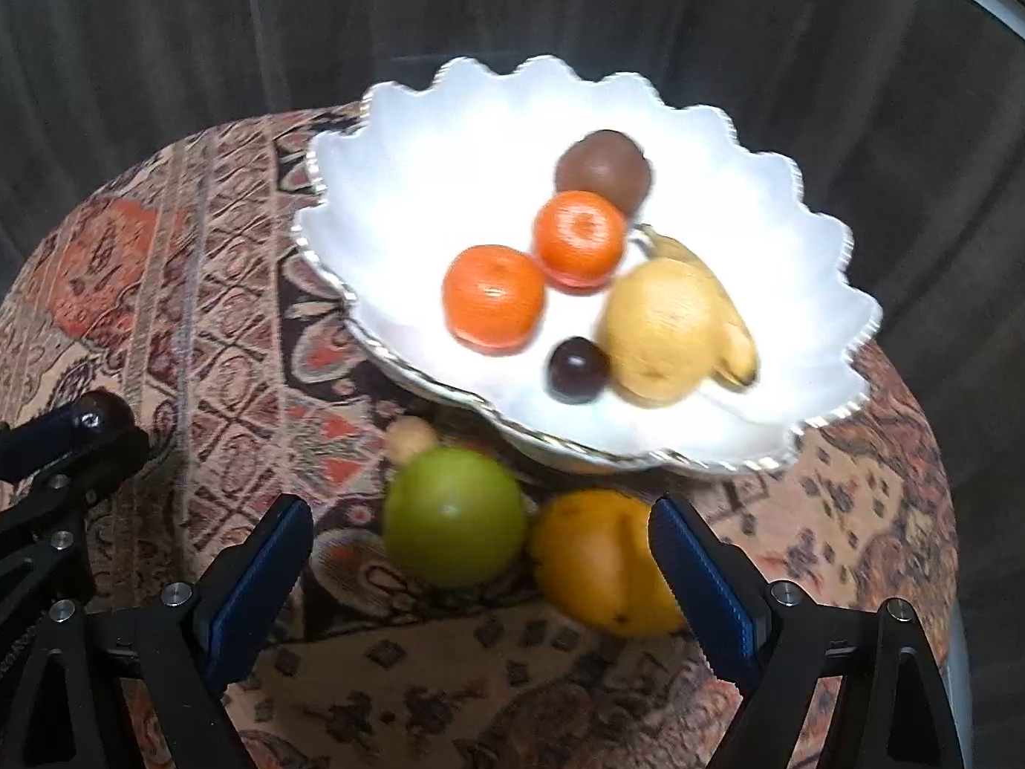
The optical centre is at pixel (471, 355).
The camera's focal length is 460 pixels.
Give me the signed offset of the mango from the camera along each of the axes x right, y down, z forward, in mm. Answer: 38, 61, 133
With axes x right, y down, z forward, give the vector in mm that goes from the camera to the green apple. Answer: -8, 44, 132
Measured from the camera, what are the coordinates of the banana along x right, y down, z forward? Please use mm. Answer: 115, -15, 184
